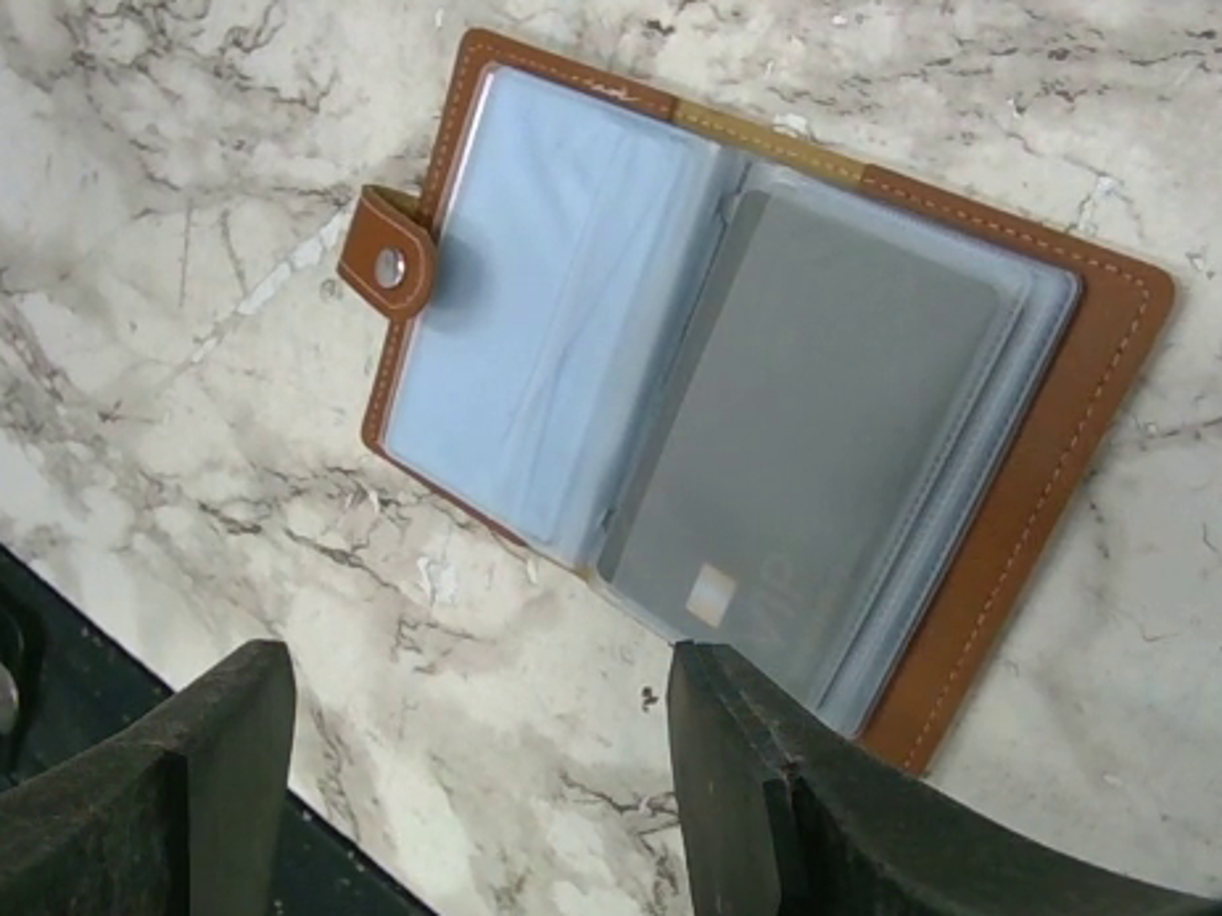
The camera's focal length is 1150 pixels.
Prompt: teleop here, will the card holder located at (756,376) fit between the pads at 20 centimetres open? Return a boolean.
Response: true

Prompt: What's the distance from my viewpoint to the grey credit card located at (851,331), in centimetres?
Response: Estimated at 20.5 centimetres.

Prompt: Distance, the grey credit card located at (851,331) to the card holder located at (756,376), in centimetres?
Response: The distance is about 2.0 centimetres.

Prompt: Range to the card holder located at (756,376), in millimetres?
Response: I'd estimate 218 millimetres.

